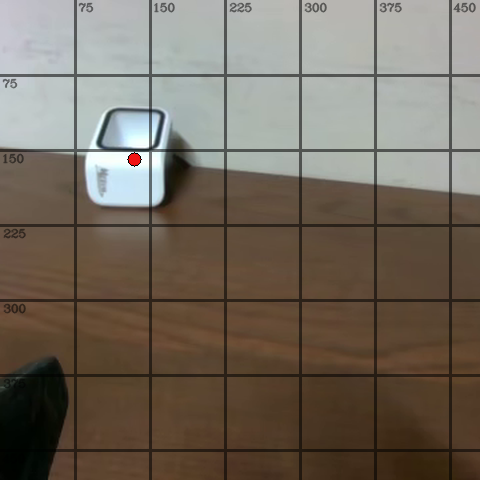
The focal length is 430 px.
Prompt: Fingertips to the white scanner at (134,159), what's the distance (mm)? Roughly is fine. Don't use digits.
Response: four hundred twenty-seven millimetres

